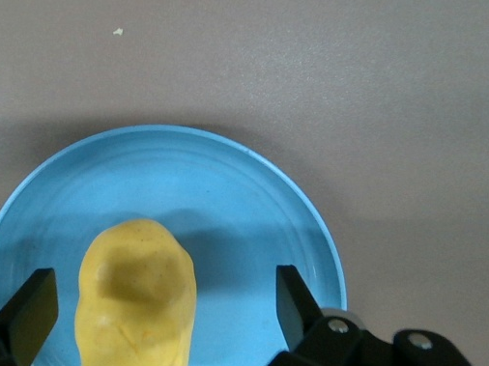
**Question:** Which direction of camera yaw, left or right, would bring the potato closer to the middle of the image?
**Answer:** left

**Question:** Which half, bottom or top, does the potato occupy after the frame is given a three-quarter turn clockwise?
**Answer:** bottom

